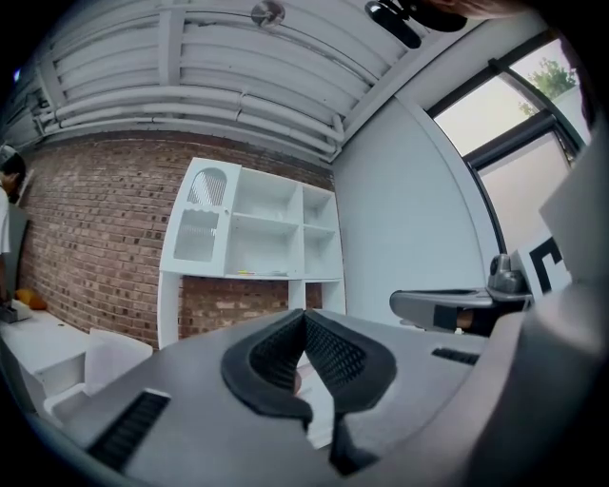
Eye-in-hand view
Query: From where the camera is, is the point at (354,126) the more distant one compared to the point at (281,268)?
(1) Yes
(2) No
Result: (1)
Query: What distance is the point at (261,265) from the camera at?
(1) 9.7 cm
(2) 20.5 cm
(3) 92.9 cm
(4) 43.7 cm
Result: (3)
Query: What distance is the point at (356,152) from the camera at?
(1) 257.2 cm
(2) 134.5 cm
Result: (2)
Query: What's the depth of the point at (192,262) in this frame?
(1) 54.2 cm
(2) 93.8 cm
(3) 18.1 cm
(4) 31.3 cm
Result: (1)
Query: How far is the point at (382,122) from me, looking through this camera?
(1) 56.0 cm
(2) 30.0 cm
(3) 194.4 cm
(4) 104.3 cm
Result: (4)
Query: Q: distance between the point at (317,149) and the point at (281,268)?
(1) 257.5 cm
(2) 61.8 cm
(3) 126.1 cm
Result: (3)
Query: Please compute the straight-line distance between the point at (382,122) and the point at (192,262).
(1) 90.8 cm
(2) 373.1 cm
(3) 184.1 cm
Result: (3)
